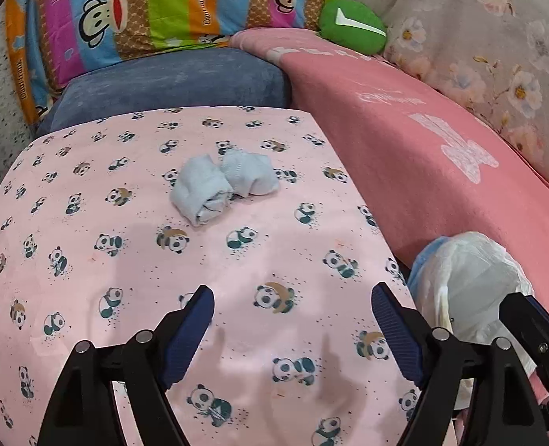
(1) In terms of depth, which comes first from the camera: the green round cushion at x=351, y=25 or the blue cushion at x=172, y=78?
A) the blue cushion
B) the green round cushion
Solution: A
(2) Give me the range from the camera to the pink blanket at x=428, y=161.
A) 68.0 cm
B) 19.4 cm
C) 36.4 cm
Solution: C
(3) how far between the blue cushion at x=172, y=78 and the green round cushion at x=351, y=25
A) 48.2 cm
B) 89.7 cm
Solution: B
